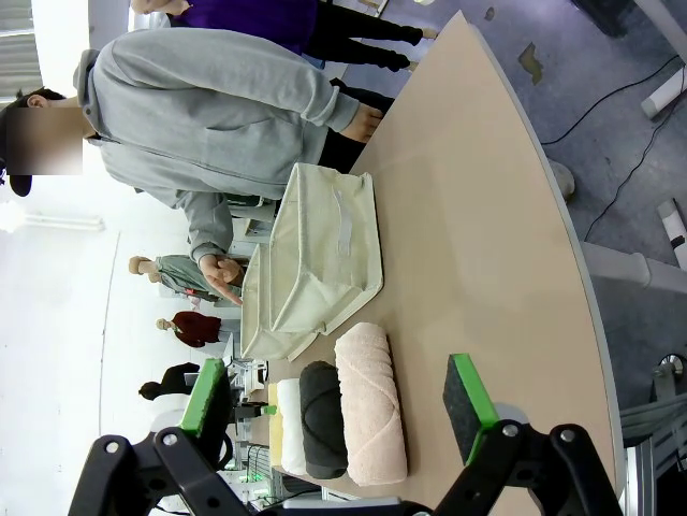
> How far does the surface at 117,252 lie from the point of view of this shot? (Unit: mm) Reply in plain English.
Looks like 4547 millimeters.
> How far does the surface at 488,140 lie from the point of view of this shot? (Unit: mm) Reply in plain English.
Looks like 383 millimeters.
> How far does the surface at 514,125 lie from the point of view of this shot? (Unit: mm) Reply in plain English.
Looks like 345 millimeters.
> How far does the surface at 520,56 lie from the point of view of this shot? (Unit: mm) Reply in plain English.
Looks like 1393 millimeters.
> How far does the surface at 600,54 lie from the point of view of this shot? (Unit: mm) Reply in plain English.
Looks like 1004 millimeters.
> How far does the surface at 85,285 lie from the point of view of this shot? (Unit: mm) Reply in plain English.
Looks like 4115 millimeters.
